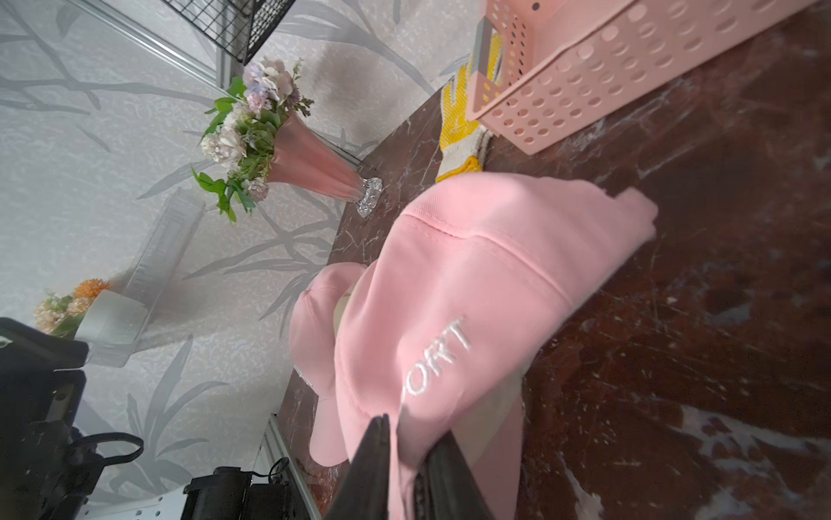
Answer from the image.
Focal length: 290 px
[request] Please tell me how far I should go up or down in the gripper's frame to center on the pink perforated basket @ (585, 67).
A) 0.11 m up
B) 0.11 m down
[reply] A
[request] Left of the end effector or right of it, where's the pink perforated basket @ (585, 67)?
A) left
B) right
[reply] B
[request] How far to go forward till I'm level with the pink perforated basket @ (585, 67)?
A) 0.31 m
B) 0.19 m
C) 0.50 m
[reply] B
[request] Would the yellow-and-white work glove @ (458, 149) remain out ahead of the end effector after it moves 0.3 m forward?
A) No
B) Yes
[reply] B
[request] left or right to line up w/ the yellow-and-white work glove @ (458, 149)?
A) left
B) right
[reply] B
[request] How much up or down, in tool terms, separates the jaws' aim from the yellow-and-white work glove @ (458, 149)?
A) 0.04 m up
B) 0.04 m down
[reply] A
